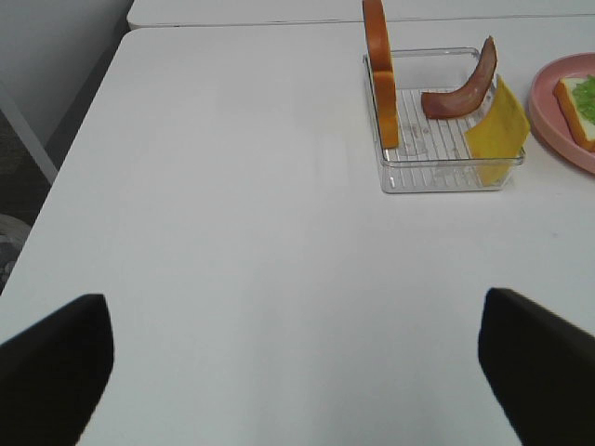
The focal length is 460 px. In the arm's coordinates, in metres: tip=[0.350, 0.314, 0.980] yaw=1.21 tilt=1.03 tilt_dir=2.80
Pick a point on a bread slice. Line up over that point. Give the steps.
Bread slice: pixel (380, 75)
Where the gripper would land: below the picture
Offset right in the picture ≈ 0.081 m
Offset up in the picture ≈ 0.320 m
Picture right, in the arm's axes = (cos(yaw), sin(yaw)) = (cos(1.21), sin(1.21)) = (0.353, 0.936)
Picture up, in the arm's axes = (-sin(yaw), cos(yaw)) = (-0.936, 0.353)
Move = offset right × picture right + offset up × picture up = 0.081 × (0.353, 0.936) + 0.320 × (-0.936, 0.353) = (-0.271, 0.189) m
Target = tip + move = (0.350, 0.314) + (-0.271, 0.189) = (0.079, 0.503) m
Distance to move = √((-0.271)² + 0.189²) = 0.330 m
Lined up already (within 0.02 m)? 0.330 ≥ 0.02, so no
